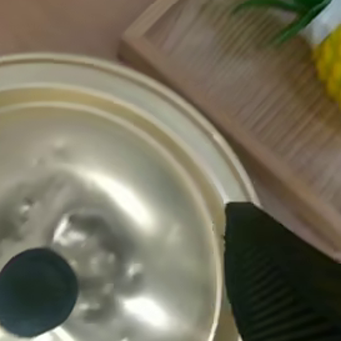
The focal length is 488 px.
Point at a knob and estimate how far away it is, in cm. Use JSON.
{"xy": [34, 292], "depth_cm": 14.7}
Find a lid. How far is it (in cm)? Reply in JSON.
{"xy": [109, 199], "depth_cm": 18.2}
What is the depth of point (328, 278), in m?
0.078
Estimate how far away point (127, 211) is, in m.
0.182
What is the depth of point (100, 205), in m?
0.181
